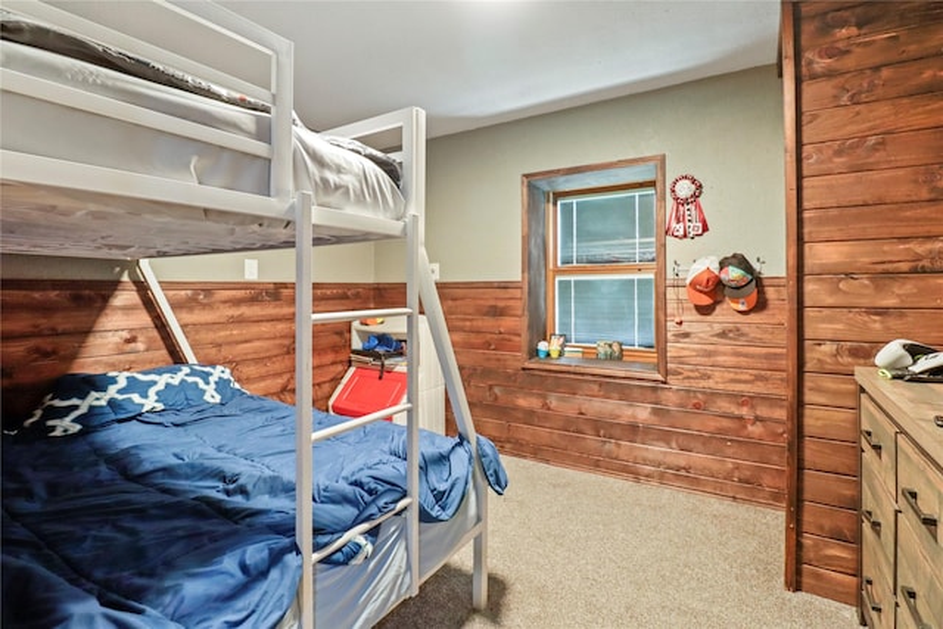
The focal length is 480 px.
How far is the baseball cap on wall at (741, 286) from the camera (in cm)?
248.2
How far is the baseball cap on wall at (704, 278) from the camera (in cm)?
256.1
